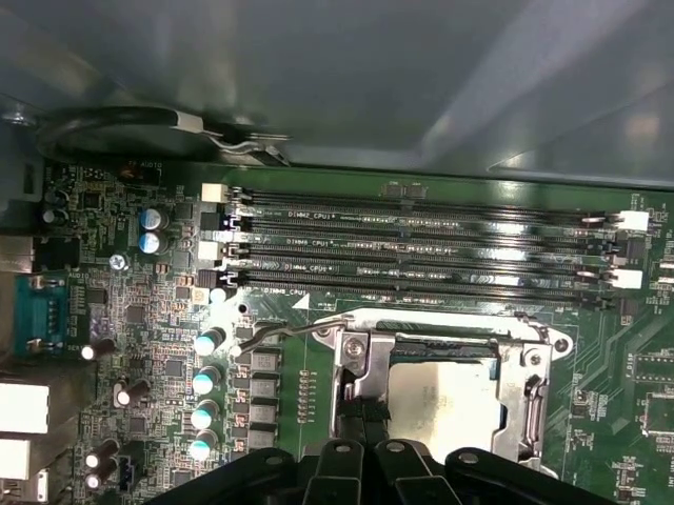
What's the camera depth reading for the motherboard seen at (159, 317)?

About 6.6 inches.

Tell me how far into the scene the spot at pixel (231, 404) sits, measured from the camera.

About 6.7 inches.

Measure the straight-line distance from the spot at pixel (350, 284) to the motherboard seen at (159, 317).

About 3.1 inches.

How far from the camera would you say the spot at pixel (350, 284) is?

About 6.5 inches.

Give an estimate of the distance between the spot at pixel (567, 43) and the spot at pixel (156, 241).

About 5.6 inches.

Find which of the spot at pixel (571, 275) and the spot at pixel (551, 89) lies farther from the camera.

The spot at pixel (571, 275).

